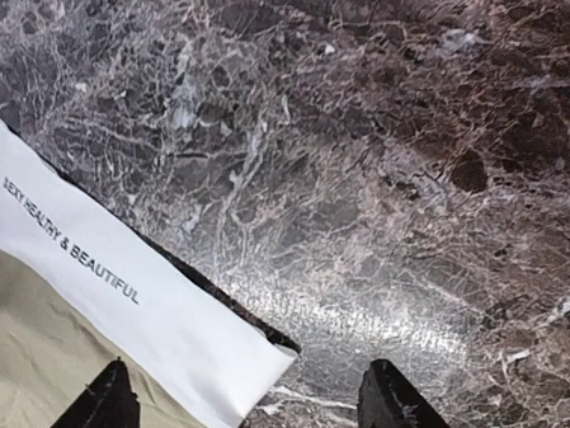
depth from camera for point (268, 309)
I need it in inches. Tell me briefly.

The distance between the lens and point (268, 309) is 8 in.

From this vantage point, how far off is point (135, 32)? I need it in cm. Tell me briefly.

The z-distance from the camera to point (135, 32) is 20 cm.

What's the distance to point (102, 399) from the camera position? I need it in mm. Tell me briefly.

The distance from the camera to point (102, 399) is 74 mm.

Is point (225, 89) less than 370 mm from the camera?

yes

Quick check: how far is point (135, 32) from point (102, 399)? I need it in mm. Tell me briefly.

The vector from point (135, 32) to point (102, 399) has a length of 186 mm.

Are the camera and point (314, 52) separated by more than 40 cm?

no

